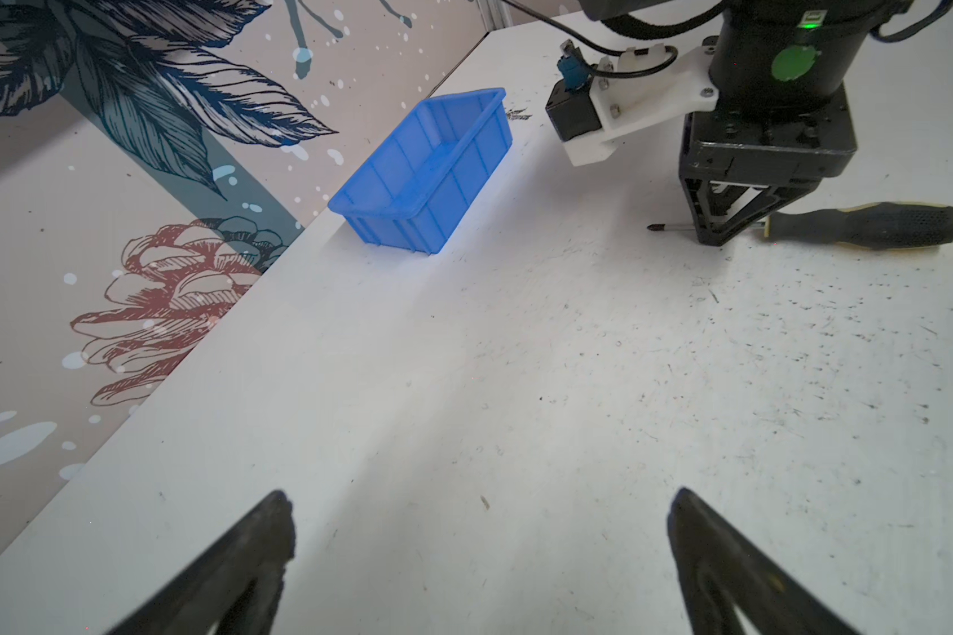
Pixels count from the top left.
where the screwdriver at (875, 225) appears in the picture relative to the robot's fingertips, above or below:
above
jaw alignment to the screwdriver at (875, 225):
right 0.24m, up 0.02m
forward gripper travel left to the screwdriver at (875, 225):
0.15m
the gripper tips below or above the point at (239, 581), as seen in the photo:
above
